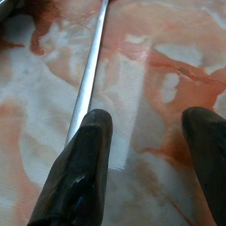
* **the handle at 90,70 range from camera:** 13.1 cm
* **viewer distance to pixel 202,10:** 16.5 cm
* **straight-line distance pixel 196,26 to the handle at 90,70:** 9.9 cm
